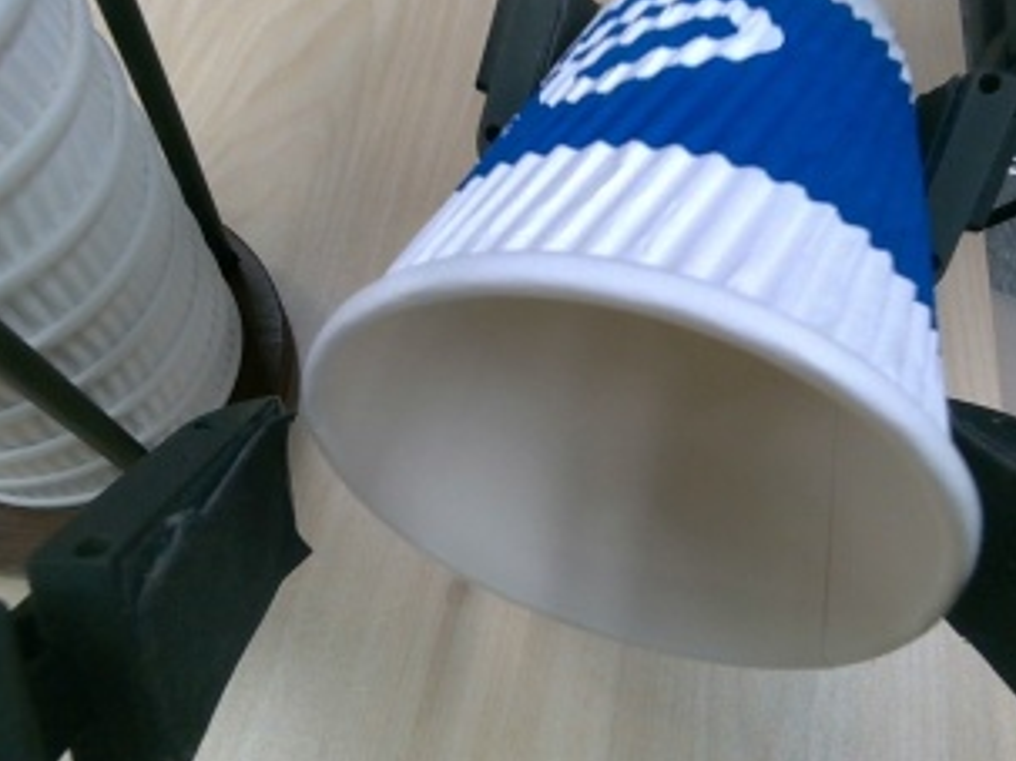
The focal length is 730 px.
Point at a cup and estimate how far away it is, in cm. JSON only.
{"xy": [679, 293], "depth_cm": 5.7}
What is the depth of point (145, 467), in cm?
7.3
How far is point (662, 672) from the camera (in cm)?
17.9
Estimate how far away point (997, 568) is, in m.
0.073
